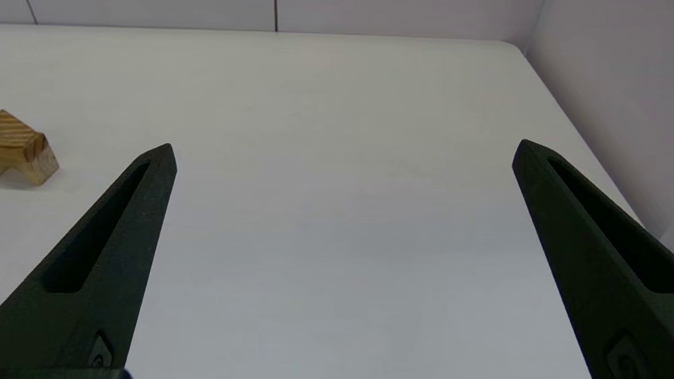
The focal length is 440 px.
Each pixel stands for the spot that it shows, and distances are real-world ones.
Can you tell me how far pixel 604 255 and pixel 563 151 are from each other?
1.419 ft

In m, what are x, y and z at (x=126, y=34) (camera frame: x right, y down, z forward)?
(-0.342, -0.252, 0.676)

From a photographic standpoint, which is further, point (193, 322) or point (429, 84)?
point (429, 84)

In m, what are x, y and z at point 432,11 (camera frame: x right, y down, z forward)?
(0.140, -0.266, 0.654)

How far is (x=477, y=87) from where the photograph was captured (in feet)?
1.890

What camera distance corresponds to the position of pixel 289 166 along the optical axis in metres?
0.434

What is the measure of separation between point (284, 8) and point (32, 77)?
0.367m

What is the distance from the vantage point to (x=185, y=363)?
275 mm

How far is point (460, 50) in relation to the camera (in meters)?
0.666

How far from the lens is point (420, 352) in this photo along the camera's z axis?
0.292m

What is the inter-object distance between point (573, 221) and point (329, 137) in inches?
15.22

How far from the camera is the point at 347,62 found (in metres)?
0.621

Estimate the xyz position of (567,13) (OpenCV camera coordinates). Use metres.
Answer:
(0.300, -0.231, 0.587)

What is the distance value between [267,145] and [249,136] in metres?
0.027

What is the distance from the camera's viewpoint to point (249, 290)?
319 millimetres

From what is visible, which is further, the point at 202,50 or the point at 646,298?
the point at 202,50

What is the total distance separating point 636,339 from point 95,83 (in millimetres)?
619

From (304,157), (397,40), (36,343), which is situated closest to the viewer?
(36,343)

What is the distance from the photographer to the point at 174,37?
67.2 cm

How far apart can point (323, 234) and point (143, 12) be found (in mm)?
507

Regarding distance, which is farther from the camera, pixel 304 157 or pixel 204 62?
pixel 204 62

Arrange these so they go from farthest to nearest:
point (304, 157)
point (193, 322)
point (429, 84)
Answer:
point (429, 84)
point (304, 157)
point (193, 322)

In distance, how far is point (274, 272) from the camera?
13.12 inches
